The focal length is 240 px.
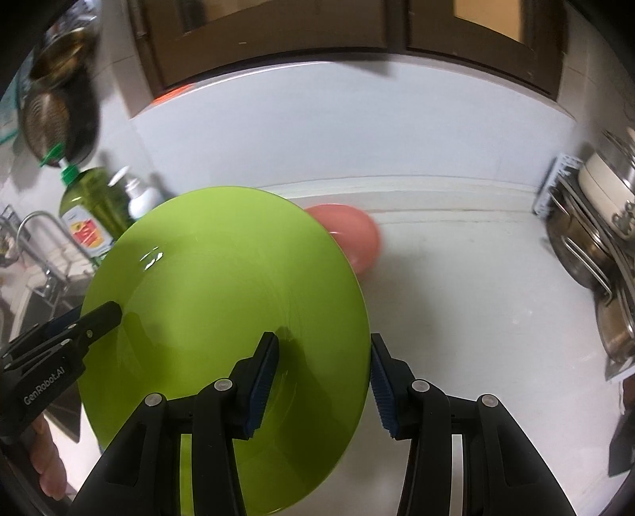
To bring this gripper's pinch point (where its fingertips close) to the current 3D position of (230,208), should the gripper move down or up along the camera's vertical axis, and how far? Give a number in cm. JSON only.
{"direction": "up", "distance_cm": 7.8}

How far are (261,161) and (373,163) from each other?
166 millimetres

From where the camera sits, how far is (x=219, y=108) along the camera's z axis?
24.7cm

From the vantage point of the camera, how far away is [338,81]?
0.230 metres

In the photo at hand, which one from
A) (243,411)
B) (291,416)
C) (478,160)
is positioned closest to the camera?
(243,411)

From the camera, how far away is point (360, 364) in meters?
0.098

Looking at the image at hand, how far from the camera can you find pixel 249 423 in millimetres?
63

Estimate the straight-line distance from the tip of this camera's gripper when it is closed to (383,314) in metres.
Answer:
0.177

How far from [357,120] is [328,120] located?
39 mm

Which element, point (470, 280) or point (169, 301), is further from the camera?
point (470, 280)

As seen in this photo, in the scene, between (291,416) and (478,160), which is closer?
(291,416)

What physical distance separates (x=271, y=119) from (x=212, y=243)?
222mm

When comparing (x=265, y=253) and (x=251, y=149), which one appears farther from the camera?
(x=251, y=149)

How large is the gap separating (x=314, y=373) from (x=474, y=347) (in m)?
0.245

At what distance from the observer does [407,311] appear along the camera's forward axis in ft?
0.944

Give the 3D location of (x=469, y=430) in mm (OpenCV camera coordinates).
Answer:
(49, 52, 57)

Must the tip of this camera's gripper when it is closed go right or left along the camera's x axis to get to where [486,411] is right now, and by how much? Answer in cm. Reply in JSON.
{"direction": "right", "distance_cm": 5.2}

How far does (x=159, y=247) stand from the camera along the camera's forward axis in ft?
0.485

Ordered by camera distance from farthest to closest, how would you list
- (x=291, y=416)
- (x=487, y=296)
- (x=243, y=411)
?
(x=487, y=296), (x=291, y=416), (x=243, y=411)

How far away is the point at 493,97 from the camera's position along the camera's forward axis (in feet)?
0.706

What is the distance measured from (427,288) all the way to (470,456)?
27.6 centimetres

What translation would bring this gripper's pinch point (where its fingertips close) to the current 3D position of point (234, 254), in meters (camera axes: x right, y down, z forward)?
(-0.053, -0.048, 0.011)

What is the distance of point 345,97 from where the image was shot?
24.8 cm

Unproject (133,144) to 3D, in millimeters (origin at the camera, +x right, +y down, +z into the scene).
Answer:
(-292, -202, 257)

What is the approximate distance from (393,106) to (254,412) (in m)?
0.344

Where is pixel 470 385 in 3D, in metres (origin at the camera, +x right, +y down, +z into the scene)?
(0.173, 0.129, 0.222)

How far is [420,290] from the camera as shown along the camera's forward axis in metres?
0.302
